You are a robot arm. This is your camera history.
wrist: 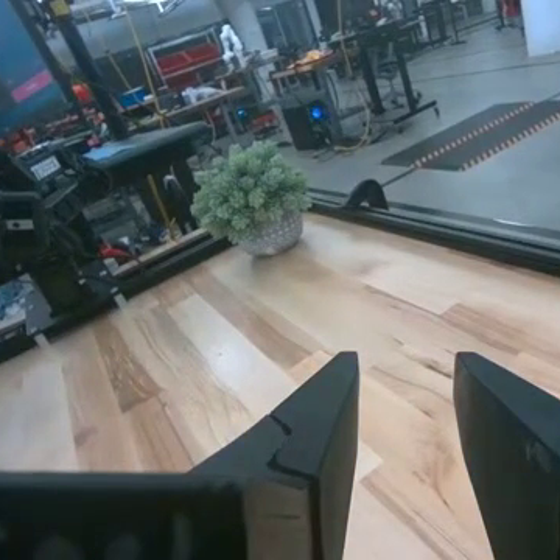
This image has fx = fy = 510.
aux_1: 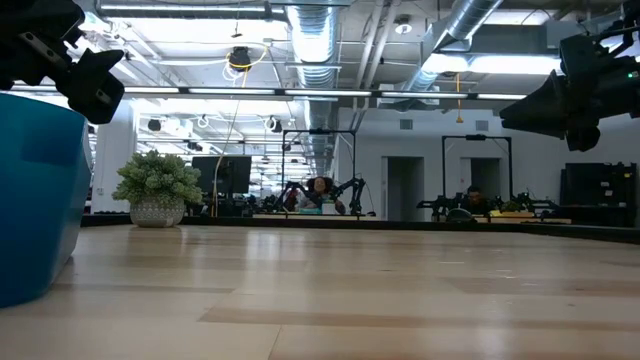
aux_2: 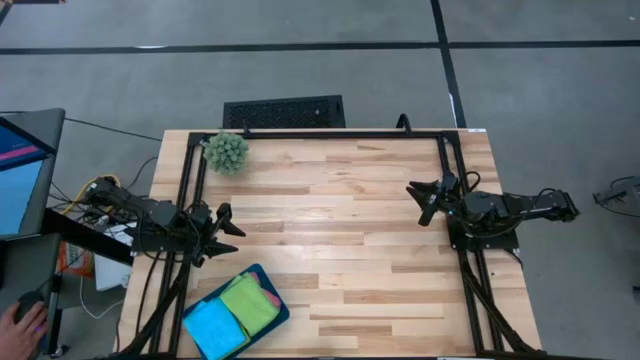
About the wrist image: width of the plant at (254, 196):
141 millimetres.
